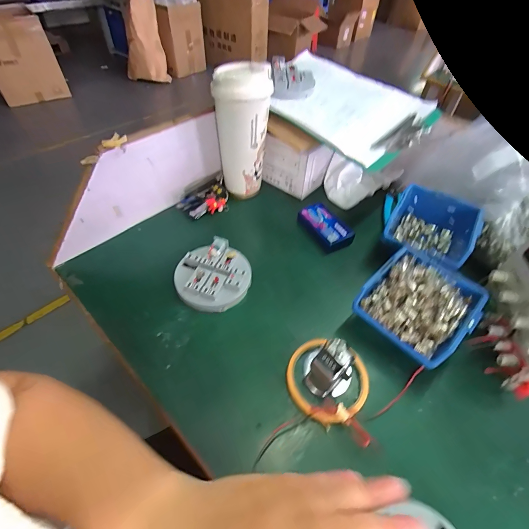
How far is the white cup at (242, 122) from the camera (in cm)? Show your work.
Endpoints: (237, 62), (256, 194)
Physical size ≈ 21.6 cm
Apparent size = √((256 − 237)² + (194 − 62)²) = 133 px
Focal length ≈ 300 px
Depth = focal length × physical size / apparent size = 300 × 21.6 / 133 = 48.7 cm
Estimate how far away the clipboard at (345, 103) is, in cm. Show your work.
Endpoints: (287, 62), (436, 123)
Physical size ≈ 27.2 cm
Apparent size = √((436 − 287)² + (123 − 62)²) = 161 px
Depth = focal length × physical size / apparent size = 300 × 27.2 / 161 = 50.7 cm
